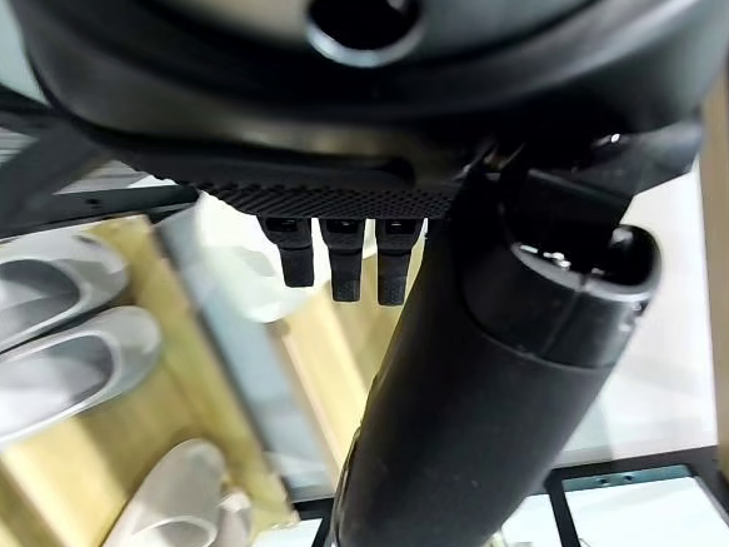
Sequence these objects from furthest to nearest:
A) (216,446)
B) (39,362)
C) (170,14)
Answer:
(216,446), (39,362), (170,14)

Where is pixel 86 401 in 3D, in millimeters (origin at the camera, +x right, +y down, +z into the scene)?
(-319, 147, 444)

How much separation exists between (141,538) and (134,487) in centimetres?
6.6

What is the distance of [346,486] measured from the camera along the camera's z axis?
0.336 ft

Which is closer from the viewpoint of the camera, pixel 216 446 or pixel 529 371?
pixel 529 371

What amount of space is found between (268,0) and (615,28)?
0.038 meters

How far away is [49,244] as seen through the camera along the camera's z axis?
44.7cm

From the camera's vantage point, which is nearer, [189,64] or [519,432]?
[189,64]

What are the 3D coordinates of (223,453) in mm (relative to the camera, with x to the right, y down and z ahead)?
(-233, 298, 628)

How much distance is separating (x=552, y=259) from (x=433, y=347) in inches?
1.01

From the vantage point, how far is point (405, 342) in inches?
3.03

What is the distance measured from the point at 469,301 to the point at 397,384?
2.8cm

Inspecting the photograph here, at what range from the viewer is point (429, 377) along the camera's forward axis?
72 mm

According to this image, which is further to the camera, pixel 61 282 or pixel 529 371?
pixel 61 282

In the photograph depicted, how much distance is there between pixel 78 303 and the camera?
46.1cm

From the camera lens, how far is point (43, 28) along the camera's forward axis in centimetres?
4.5

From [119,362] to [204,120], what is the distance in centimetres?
52.7

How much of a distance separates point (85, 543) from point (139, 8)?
58.8cm

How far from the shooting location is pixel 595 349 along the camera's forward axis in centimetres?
5.8

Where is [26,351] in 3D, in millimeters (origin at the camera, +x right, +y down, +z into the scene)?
(-357, 82, 411)

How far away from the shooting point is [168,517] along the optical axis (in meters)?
0.481

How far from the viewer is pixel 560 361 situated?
6.0 cm

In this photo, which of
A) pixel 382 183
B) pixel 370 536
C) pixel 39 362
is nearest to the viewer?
pixel 382 183
